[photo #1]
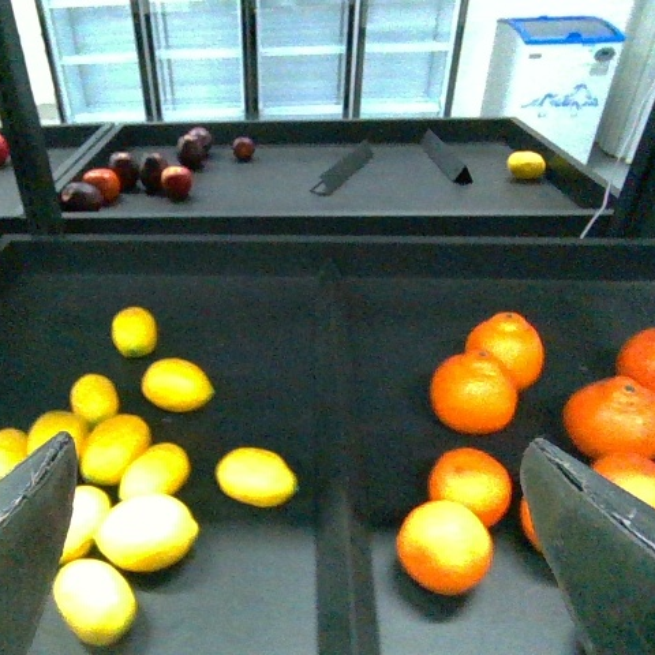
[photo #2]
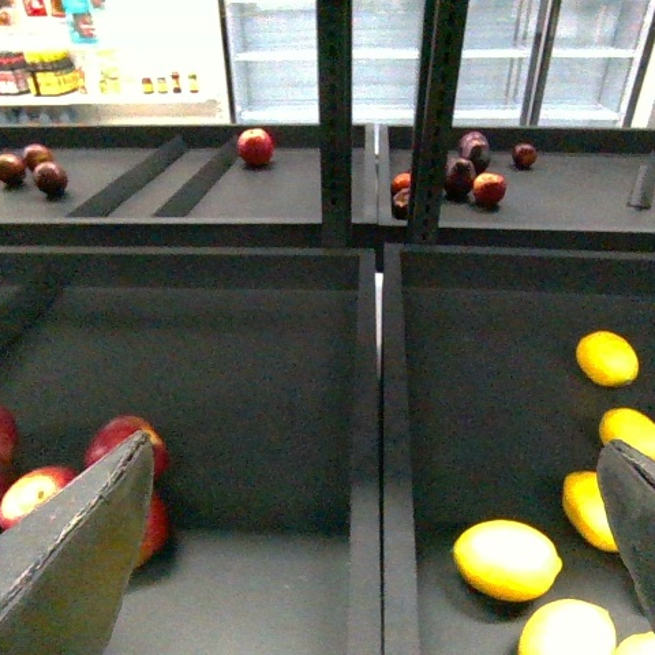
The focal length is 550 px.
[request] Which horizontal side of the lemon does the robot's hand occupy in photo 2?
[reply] left
